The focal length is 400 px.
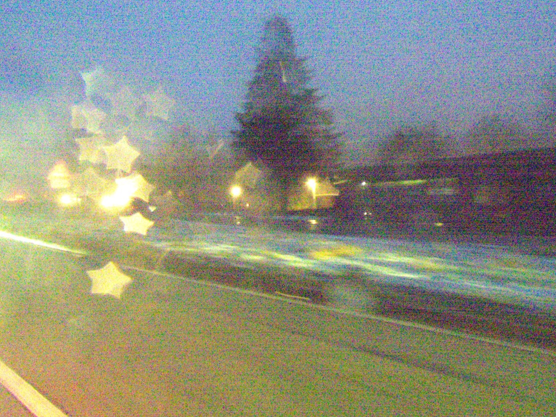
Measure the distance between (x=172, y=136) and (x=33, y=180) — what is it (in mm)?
41864

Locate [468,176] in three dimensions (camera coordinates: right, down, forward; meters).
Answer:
(12.45, -2.02, 26.17)

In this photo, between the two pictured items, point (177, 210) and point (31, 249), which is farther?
point (177, 210)

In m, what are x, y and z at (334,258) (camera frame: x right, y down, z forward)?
(1.47, 1.25, 10.56)

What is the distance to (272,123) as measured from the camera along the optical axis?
39.7m

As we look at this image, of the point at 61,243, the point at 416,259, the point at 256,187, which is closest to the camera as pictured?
the point at 416,259

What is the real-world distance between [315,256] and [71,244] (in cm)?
771

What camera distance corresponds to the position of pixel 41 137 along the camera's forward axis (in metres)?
15.7

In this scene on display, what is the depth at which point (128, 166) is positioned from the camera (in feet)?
130

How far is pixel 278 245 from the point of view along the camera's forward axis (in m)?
13.4

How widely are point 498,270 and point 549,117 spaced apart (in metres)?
26.9

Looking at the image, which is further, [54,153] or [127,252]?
[54,153]

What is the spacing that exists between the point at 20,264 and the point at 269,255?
6.14 meters

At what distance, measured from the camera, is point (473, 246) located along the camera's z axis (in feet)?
47.9

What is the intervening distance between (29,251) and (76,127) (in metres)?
27.6

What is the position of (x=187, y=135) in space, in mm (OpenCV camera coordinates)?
(-12511, -9786, 55562)

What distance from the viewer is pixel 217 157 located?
57305mm

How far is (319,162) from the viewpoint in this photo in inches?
1554

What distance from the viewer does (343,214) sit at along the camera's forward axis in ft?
120

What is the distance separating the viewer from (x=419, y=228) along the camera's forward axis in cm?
2290

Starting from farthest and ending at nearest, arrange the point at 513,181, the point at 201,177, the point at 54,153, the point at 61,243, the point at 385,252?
the point at 201,177
the point at 54,153
the point at 513,181
the point at 61,243
the point at 385,252

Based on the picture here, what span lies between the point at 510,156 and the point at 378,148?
4992 cm
